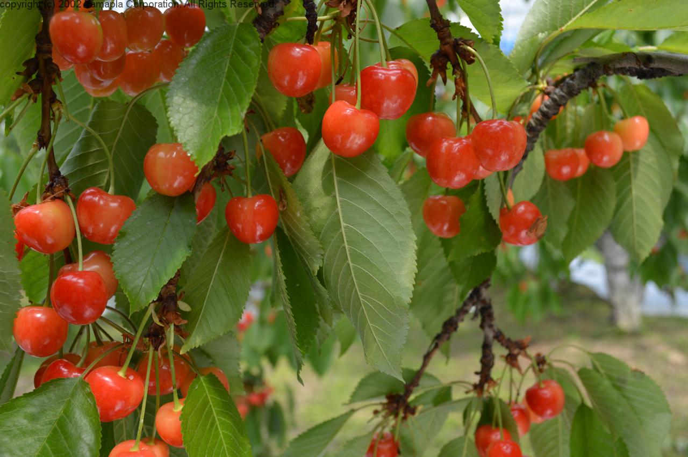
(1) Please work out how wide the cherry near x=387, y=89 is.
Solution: The real width of the cherry near x=387, y=89 is roughly 2.4 cm.
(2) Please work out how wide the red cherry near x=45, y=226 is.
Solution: The real width of the red cherry near x=45, y=226 is roughly 2.3 cm.
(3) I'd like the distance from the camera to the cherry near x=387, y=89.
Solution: Measured from the camera, the cherry near x=387, y=89 is 37.7 cm away.
